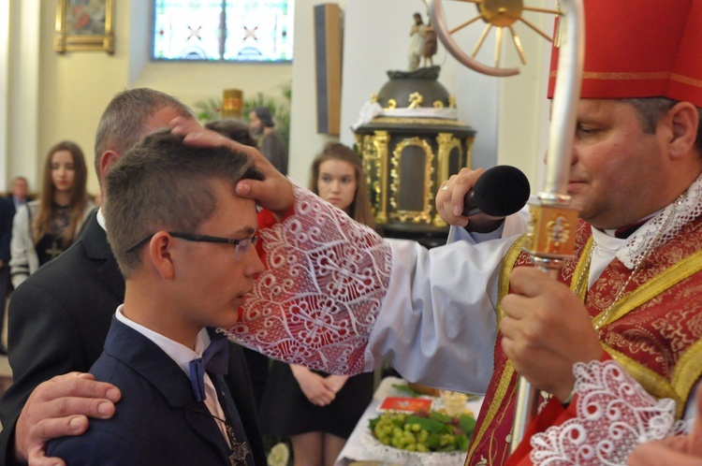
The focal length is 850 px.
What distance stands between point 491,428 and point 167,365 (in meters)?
0.71

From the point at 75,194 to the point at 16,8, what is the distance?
8.62 meters

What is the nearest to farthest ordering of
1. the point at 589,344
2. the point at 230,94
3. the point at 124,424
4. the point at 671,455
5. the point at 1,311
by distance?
the point at 671,455 < the point at 589,344 < the point at 124,424 < the point at 1,311 < the point at 230,94

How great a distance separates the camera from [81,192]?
5.97 m

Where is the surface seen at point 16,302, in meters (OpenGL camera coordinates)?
(-0.87, -0.18, -2.21)

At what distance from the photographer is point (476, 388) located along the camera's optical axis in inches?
80.3

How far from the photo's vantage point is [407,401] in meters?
4.20

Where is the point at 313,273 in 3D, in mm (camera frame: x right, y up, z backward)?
(-85, -92, -1927)

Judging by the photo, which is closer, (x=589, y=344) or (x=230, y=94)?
(x=589, y=344)

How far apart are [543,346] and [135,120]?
149 cm

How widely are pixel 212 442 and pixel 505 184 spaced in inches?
31.3

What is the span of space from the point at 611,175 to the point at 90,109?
42.2ft

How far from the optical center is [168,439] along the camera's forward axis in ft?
5.44

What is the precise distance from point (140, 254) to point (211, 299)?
172 millimetres

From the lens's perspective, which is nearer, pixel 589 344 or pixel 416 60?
pixel 589 344

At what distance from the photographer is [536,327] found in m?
1.26

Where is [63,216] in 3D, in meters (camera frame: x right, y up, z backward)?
(-2.01, 0.11, -5.97)

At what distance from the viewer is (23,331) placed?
2.21m

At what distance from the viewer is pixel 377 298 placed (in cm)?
192

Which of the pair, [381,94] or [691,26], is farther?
[381,94]

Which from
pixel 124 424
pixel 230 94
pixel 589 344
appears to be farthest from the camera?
pixel 230 94

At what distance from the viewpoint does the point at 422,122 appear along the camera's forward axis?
7.20 metres

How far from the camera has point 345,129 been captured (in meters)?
8.57
